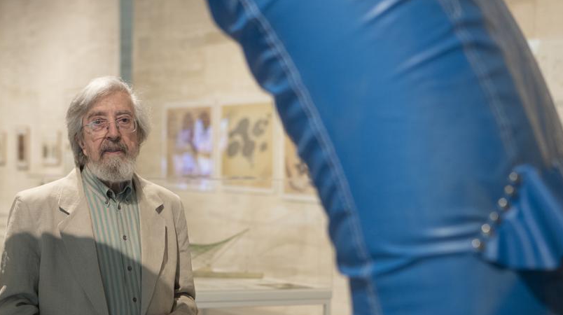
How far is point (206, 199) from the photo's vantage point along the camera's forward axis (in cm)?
745

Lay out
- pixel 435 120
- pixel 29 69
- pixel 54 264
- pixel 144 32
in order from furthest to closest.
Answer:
pixel 29 69, pixel 144 32, pixel 54 264, pixel 435 120

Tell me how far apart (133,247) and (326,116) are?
1.82 meters

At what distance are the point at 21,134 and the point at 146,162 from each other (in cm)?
617

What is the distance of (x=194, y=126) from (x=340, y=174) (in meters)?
11.7

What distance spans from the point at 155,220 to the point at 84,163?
30cm

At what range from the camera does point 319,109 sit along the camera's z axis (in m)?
1.61

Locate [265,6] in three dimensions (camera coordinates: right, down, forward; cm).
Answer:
(-2, -23, 163)

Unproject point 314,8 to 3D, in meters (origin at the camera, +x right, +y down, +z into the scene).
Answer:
(0.05, -0.22, 1.59)

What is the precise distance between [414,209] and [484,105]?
184mm

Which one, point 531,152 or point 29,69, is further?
point 29,69

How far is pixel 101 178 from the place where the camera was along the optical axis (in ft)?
10.8

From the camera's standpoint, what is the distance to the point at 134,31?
49.0 feet

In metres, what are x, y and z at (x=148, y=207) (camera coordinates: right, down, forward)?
(-0.42, 0.16, 3.37)

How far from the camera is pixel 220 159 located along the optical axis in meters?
12.9

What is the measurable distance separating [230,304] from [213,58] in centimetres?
688

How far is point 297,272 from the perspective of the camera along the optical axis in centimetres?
675

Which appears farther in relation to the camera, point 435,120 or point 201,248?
point 201,248

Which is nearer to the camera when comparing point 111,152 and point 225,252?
point 111,152

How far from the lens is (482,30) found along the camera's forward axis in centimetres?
162

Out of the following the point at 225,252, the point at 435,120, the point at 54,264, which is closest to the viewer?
the point at 435,120

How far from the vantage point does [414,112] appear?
1532mm

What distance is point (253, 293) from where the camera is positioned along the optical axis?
21.5ft
